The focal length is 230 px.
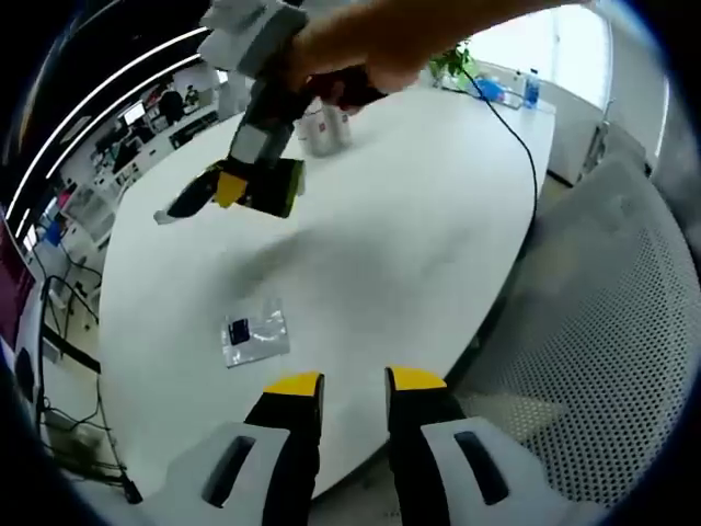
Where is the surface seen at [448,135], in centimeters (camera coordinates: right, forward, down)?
(18.7, 38.5, -25.4)

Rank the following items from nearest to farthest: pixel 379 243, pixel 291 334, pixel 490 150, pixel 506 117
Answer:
pixel 291 334, pixel 379 243, pixel 490 150, pixel 506 117

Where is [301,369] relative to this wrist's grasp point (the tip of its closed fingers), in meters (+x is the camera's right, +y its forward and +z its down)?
(-0.038, 0.037, 0.031)

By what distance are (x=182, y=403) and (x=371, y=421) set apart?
17.3 centimetres

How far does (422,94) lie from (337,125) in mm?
544

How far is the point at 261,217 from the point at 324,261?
0.396ft

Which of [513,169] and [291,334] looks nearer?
[291,334]

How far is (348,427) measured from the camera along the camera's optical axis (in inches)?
5.20

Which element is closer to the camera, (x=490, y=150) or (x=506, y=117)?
(x=490, y=150)

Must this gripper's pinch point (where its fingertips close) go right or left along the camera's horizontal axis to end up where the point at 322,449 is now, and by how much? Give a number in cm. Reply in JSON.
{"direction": "left", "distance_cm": 2.0}

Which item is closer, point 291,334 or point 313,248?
point 291,334

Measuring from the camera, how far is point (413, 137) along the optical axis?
38.3 cm

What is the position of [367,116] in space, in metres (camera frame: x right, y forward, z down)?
(0.031, 0.485, -0.356)

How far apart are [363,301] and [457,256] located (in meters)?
0.101

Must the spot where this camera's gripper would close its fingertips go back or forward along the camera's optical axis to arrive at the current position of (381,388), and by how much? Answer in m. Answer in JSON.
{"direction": "forward", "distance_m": 0.023}

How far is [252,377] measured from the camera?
159 mm

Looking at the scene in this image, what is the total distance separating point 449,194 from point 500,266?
11.7 centimetres

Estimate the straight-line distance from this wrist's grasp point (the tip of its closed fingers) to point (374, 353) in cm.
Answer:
4.7

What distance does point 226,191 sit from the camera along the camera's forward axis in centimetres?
16.6

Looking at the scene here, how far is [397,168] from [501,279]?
8.34 inches

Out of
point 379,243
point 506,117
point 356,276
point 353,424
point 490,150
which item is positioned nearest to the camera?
point 353,424

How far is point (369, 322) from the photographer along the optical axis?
0.591 feet

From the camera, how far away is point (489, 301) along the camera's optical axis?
0.177 metres

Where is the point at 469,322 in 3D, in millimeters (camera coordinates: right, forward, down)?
(93, 169, 48)

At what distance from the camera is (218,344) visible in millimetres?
178

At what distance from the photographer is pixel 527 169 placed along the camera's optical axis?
302 millimetres

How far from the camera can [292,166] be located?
7.40 inches
